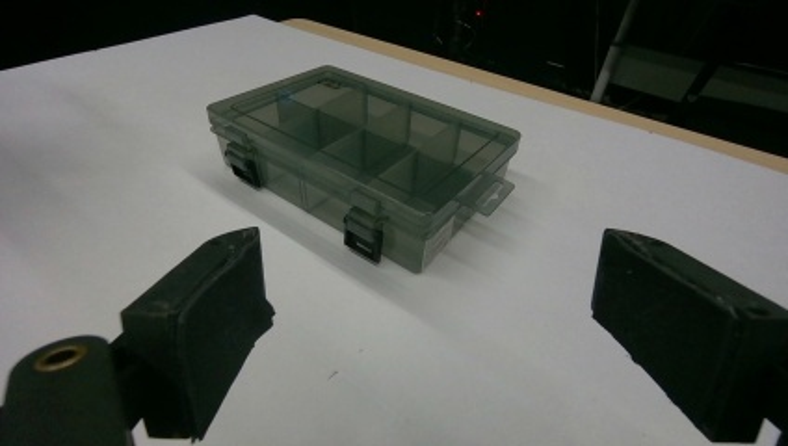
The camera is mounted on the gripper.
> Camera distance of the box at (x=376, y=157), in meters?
Roughly 0.307 meters
